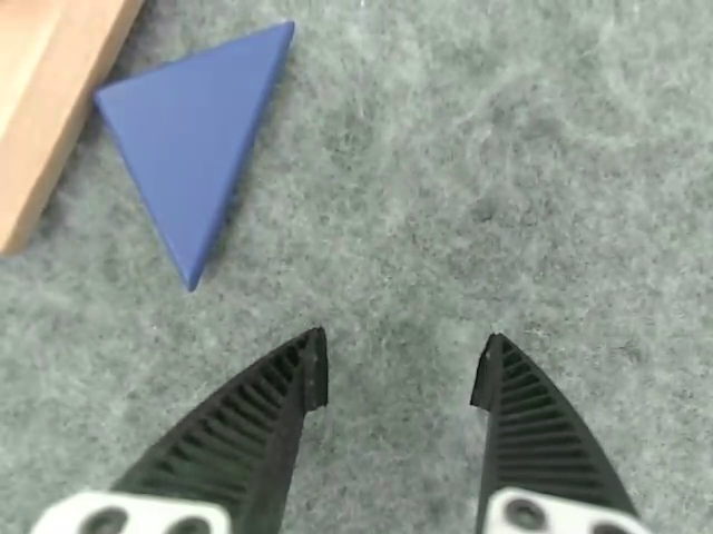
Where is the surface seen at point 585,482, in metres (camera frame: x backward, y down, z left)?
(-0.082, 0.036, -0.038)

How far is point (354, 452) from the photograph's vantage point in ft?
0.437

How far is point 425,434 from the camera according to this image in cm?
13.8

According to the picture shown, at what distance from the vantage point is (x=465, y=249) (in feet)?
0.458

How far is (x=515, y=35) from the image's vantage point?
14.1 cm

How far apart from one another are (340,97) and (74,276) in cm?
7.8

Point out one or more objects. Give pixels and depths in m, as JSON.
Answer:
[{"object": "dark blue triangle", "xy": [191, 138], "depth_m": 0.115}]

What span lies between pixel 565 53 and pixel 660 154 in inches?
1.68

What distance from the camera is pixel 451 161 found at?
0.138 metres

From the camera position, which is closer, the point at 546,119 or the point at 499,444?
the point at 499,444

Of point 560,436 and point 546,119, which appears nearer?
point 560,436

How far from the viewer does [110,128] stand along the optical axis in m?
0.111

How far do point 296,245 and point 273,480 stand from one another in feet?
0.194

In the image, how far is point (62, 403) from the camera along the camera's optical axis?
11.8cm

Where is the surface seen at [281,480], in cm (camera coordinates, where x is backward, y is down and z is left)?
(-9.4, 4.0, 1.3)

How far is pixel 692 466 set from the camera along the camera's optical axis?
0.159 meters

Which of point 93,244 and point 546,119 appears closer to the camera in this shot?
point 93,244

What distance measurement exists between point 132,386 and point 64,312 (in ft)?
0.076
